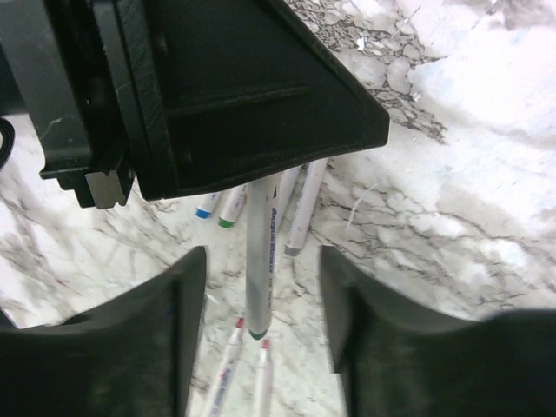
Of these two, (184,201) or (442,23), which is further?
(184,201)

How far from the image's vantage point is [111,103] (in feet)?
0.278

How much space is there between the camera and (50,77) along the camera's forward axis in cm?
6.9

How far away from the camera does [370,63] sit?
0.791ft

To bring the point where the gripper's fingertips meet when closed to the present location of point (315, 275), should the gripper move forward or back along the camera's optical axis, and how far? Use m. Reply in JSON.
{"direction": "forward", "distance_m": 0.104}

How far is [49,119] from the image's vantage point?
7.3 centimetres

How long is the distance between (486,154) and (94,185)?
0.752 feet

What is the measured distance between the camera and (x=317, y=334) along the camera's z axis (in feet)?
0.829

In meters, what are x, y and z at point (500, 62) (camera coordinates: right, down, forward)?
(0.143, -0.095, 0.218)

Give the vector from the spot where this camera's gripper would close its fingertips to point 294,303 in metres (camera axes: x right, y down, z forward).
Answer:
(0.018, 0.052, 0.108)

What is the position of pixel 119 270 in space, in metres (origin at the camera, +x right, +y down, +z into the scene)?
(-0.143, 0.054, 0.303)

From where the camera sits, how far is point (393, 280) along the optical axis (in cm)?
23.7

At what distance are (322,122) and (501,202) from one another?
16.8 centimetres

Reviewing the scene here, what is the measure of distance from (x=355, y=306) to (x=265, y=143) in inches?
2.21

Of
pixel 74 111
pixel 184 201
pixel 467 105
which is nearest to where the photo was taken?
pixel 74 111

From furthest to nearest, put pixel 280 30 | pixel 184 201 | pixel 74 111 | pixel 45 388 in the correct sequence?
1. pixel 184 201
2. pixel 280 30
3. pixel 74 111
4. pixel 45 388

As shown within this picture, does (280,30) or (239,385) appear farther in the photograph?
(239,385)

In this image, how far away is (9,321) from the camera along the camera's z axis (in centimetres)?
34.1

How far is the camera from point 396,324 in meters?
0.065

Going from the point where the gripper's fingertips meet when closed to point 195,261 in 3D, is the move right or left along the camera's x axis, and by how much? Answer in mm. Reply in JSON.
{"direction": "left", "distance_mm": 24}

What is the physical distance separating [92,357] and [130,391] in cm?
2.0

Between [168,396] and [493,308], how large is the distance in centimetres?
21.1

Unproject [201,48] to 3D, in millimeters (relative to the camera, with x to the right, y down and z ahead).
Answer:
(-21, -44, 91)

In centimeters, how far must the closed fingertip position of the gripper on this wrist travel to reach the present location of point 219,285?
13.9

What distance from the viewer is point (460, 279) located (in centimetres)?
22.5
